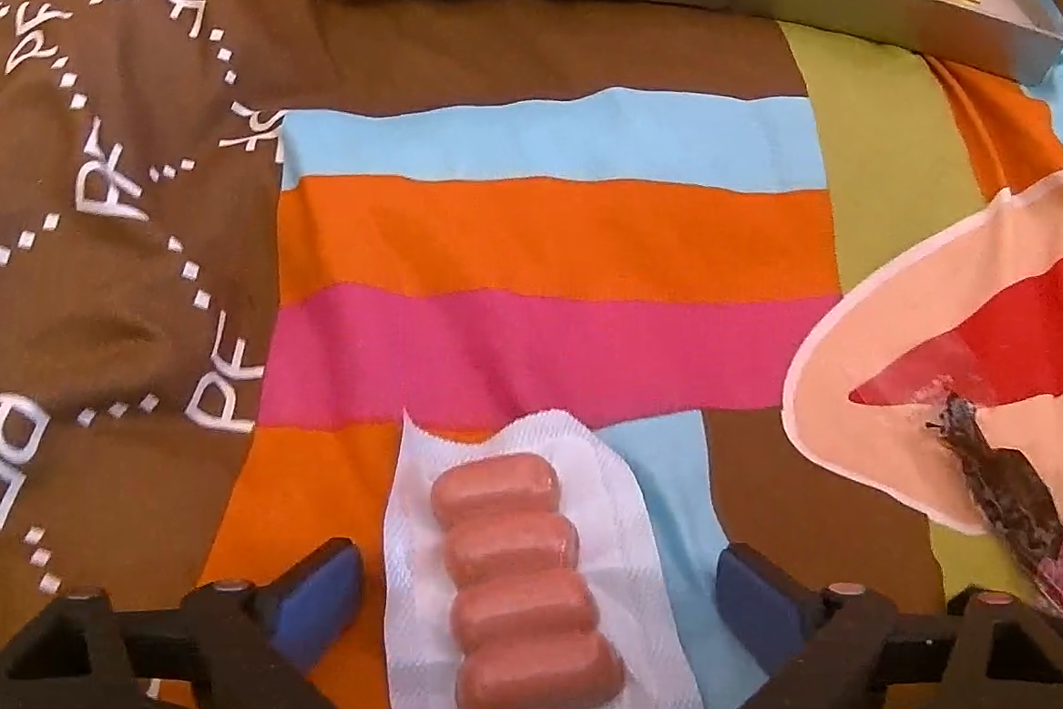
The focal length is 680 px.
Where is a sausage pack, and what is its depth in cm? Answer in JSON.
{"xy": [529, 617], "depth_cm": 12.6}
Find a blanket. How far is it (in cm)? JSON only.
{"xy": [155, 226], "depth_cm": 16.9}
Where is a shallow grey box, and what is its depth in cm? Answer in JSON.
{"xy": [1010, 33], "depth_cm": 22.7}
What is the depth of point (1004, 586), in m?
0.153
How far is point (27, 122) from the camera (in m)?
0.147
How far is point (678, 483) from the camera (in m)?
0.179
